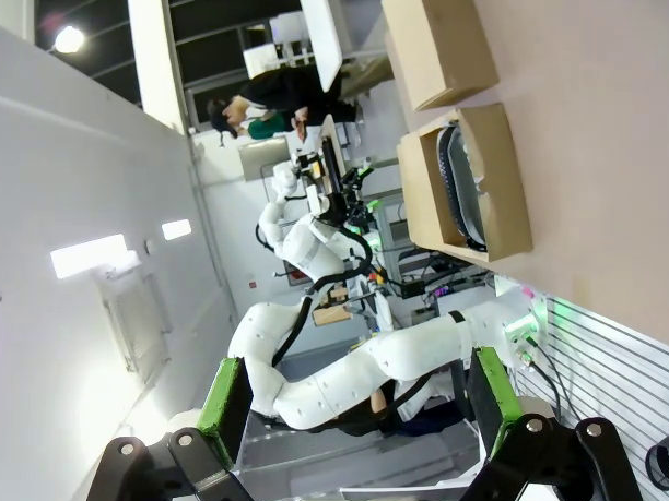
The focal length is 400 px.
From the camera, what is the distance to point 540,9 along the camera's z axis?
39.3 centimetres

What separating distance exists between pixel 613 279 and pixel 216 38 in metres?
5.961

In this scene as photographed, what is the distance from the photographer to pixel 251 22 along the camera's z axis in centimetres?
507.1

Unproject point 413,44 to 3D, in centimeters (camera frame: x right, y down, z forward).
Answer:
(13.3, -35.0, 60.5)

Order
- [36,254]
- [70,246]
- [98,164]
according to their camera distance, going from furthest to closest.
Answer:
1. [98,164]
2. [70,246]
3. [36,254]

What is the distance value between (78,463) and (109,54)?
201.09 inches

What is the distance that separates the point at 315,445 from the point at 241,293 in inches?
112.87

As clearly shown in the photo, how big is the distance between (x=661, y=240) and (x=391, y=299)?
2.339 m

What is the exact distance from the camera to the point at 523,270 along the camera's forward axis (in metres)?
0.636

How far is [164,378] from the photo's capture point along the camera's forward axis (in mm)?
3040

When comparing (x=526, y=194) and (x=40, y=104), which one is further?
(x=40, y=104)

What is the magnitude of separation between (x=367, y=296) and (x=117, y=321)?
180.6 centimetres

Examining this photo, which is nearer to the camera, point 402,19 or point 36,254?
point 402,19

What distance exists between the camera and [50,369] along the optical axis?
1.666 metres

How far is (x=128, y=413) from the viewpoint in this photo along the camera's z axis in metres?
2.295

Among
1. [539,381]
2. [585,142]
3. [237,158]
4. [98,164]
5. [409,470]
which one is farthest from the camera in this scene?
[237,158]

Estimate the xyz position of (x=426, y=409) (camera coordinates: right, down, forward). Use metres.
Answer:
(0.729, 1.252, 2.915)

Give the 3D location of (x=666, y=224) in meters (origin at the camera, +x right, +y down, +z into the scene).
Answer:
(0.341, -0.030, 0.309)

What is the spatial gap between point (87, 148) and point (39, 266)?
121.3cm

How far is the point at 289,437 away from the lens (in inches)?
169.10

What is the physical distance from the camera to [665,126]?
278 mm

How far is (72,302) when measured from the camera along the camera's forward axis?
2054 mm

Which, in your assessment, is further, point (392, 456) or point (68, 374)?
point (392, 456)
